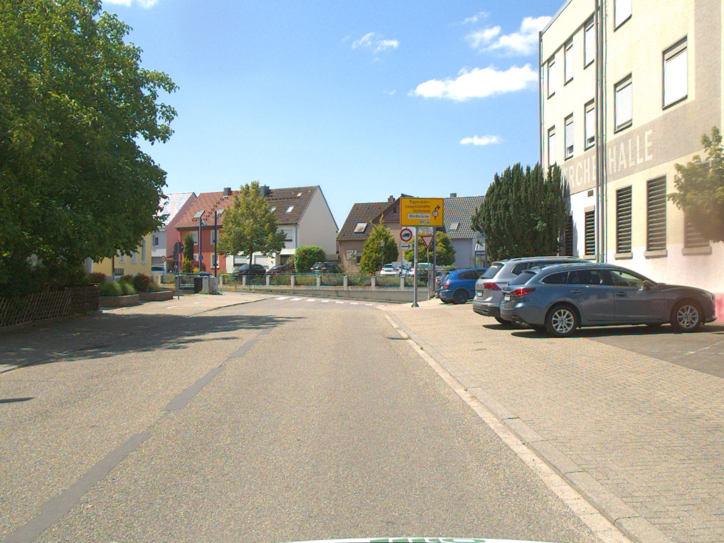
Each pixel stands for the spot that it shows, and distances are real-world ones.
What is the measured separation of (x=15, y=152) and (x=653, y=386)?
48.1 feet

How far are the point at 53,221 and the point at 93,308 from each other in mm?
7398

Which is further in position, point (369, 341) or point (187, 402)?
point (369, 341)

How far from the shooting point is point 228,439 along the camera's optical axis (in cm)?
683

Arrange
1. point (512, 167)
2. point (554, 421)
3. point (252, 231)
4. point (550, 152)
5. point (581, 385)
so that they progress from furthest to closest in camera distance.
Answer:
point (252, 231) → point (550, 152) → point (512, 167) → point (581, 385) → point (554, 421)

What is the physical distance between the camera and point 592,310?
15340 millimetres

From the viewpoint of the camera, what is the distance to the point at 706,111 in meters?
18.1

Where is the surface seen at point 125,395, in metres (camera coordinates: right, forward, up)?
(-2.90, 9.10, -1.45)

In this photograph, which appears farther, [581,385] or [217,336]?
[217,336]

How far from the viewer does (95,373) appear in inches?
447

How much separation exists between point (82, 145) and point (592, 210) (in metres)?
17.2

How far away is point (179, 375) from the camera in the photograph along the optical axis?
420 inches

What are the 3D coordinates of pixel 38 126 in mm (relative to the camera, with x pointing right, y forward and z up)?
(-7285, 16721, 3114)

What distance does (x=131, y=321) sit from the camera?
77.6ft

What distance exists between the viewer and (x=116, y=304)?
3052 cm

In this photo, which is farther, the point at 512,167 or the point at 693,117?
the point at 512,167

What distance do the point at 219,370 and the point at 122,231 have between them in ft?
43.1

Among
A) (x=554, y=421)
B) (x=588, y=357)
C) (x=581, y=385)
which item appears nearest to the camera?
(x=554, y=421)

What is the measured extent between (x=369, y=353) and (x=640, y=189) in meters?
12.8

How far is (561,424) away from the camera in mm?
7086

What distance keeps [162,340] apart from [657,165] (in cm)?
1448

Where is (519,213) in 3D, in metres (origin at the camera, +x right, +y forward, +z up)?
(6.14, 28.32, 2.15)

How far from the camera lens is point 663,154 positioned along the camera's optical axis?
20.6 metres
